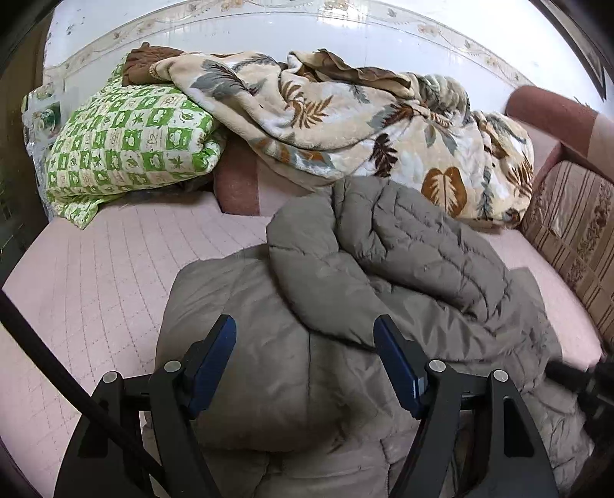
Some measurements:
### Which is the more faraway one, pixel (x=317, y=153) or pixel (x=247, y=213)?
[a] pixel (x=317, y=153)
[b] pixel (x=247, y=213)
b

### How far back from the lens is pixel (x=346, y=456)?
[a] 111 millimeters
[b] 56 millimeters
a

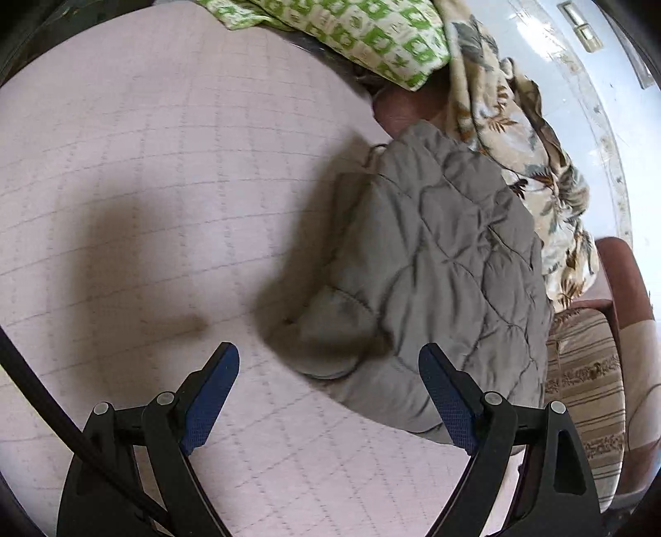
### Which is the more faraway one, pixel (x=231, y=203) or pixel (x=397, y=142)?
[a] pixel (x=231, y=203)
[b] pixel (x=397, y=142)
b

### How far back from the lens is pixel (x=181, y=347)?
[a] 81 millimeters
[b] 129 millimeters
b

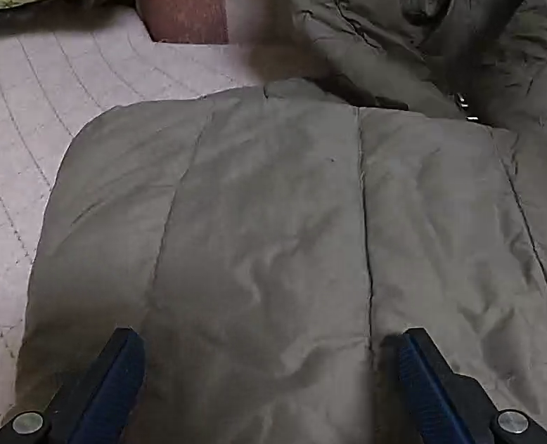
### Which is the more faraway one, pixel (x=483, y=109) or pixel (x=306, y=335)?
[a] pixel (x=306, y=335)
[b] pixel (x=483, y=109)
b

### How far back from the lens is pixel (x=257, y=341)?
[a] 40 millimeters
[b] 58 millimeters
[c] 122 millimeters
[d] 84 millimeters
c

